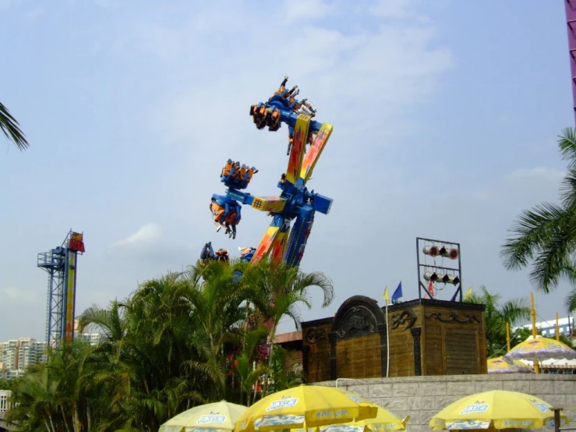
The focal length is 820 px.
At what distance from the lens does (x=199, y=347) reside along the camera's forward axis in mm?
17172

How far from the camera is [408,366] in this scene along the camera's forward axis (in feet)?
57.0

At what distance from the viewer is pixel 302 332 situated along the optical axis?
2059cm

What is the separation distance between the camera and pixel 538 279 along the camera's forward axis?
58.6 ft

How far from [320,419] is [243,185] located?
42.6 ft

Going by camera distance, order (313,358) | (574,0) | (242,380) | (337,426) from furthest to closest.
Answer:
(574,0)
(313,358)
(242,380)
(337,426)

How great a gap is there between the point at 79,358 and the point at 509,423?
11.6 metres

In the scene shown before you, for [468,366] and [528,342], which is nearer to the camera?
[468,366]

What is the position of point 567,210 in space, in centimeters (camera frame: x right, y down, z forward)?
(603, -13, 1758)

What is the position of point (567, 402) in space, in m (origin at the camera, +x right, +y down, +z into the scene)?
(5.15, 3.44, 15.02)

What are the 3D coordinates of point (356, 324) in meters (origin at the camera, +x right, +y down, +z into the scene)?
(1.60, 2.53, 19.02)

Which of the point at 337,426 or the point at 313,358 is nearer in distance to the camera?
the point at 337,426

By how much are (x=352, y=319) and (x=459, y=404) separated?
641 centimetres

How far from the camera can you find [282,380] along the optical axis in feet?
56.2

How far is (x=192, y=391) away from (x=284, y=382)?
6.36 feet

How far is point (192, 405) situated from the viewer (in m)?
17.0

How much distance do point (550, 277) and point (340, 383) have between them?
17.2 feet

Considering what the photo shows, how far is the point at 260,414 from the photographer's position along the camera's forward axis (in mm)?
10695

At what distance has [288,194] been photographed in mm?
23094

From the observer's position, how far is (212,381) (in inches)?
687

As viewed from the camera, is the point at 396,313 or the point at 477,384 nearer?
the point at 477,384

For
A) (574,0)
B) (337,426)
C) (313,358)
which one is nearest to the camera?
(337,426)

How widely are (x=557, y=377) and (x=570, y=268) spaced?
4793mm
